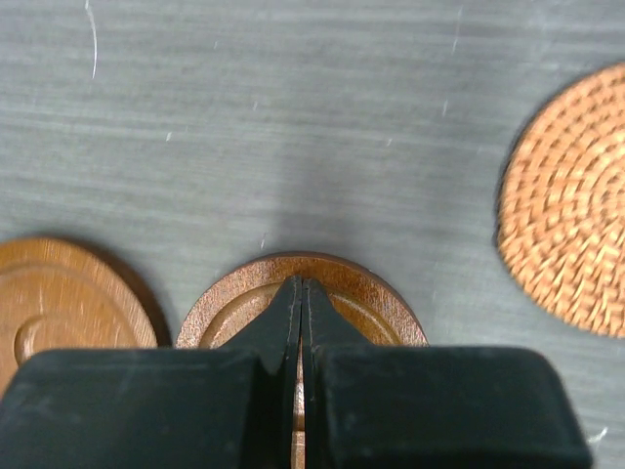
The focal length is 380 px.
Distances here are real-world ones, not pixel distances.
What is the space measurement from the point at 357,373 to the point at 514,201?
0.133 meters

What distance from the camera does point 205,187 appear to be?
6.33 inches

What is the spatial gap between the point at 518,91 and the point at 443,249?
0.064m

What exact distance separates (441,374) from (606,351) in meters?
0.159

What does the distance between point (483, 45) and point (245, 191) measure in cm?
10.6

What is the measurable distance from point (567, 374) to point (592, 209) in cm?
6.6

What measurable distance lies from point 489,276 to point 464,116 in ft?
0.204

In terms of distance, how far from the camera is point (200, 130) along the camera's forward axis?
0.158 meters

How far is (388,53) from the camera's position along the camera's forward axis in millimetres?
144

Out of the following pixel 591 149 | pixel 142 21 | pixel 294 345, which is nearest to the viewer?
pixel 294 345

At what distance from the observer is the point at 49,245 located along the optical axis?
0.163 m

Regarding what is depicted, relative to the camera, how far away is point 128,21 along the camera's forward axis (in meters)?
0.156

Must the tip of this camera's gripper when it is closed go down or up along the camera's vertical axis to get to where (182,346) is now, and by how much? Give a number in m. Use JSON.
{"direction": "down", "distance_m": 0.027}

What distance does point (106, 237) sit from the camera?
17.0 cm

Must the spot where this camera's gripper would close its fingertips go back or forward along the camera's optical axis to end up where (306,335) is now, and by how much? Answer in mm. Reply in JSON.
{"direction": "back", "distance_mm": 60}

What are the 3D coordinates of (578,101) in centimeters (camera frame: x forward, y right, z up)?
(13.4, 9.6, 4.9)

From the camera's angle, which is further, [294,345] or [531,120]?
[531,120]

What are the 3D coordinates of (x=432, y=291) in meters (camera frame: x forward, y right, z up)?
(0.154, 0.050, -0.021)

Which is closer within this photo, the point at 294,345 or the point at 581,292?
the point at 294,345

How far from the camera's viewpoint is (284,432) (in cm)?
6.5

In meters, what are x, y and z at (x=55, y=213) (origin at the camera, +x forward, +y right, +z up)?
(0.172, -0.114, 0.012)

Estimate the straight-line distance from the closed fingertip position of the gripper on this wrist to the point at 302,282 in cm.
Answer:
1.2

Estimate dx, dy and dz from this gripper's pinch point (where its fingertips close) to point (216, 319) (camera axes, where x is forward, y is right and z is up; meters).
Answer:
(0.007, -0.035, -0.015)

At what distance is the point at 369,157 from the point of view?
5.91 inches

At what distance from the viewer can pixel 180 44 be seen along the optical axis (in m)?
0.154

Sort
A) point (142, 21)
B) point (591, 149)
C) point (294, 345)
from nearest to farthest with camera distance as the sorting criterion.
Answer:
point (294, 345), point (591, 149), point (142, 21)

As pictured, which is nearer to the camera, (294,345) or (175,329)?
(294,345)
